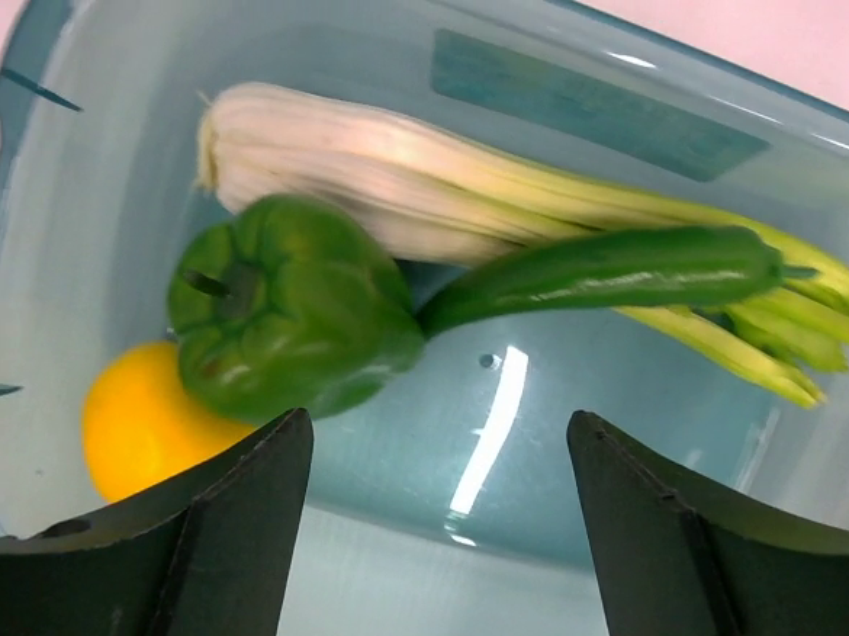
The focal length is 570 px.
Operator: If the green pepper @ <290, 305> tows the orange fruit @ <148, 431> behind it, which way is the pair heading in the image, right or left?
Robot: right
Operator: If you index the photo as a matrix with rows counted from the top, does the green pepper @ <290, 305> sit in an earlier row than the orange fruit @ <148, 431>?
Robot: yes
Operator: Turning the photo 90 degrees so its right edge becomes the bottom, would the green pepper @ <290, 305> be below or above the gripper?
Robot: above
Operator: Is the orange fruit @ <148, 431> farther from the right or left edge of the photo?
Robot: right
